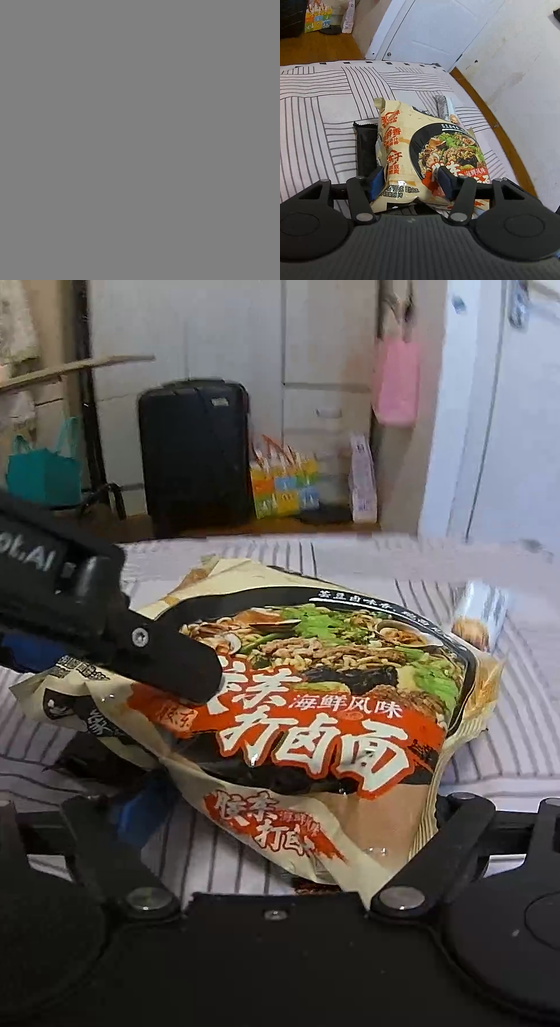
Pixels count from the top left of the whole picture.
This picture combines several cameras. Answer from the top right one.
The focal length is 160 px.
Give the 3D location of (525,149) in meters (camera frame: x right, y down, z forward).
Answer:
(0.992, 0.096, 1.265)

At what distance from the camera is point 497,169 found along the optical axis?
1.089 feet

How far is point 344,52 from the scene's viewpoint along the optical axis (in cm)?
100.0

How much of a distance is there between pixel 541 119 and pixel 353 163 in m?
1.48

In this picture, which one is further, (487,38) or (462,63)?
(462,63)

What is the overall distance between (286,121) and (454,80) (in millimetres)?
475

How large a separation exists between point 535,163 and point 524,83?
744 mm

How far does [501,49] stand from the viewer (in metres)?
1.22

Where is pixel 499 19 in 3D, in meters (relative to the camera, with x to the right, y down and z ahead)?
(0.811, -1.170, 1.097)

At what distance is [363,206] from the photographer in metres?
0.07

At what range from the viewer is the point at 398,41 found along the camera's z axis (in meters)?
1.06

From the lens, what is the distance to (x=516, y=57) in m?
1.14

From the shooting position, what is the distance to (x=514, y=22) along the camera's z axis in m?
1.01

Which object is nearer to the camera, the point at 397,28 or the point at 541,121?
the point at 397,28

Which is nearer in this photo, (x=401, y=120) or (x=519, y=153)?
(x=401, y=120)

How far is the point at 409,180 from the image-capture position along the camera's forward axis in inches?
5.11

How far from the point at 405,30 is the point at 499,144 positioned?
105.6 centimetres
